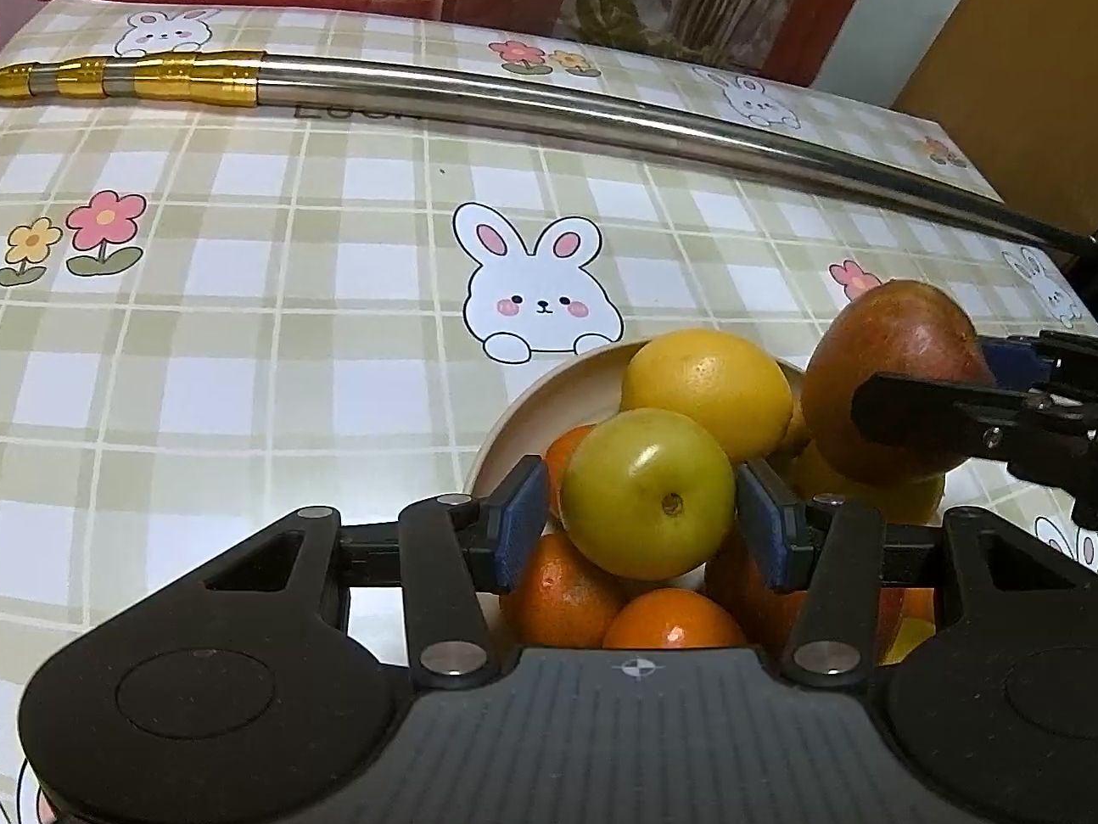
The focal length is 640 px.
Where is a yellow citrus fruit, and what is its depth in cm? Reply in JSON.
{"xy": [707, 392], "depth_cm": 20.6}
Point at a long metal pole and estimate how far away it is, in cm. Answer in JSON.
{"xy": [568, 120], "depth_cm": 35.3}
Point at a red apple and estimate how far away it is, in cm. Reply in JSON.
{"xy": [889, 333], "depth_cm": 16.9}
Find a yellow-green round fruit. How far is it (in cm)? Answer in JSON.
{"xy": [648, 494], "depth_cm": 14.1}
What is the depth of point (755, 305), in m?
0.331
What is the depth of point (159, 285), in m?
0.202
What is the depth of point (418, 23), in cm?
41.8
